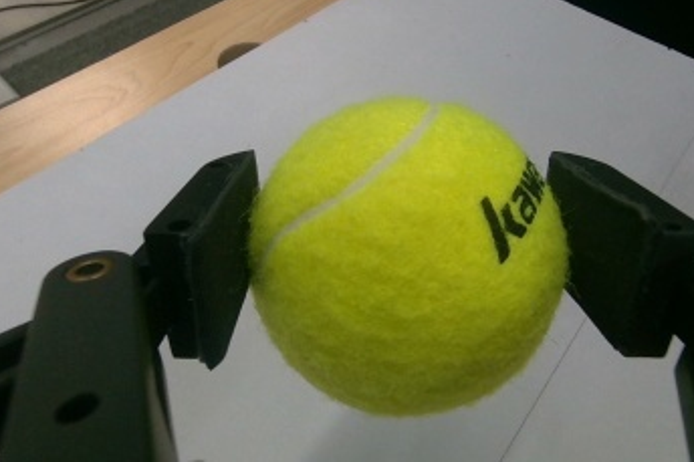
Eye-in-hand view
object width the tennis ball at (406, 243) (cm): 7
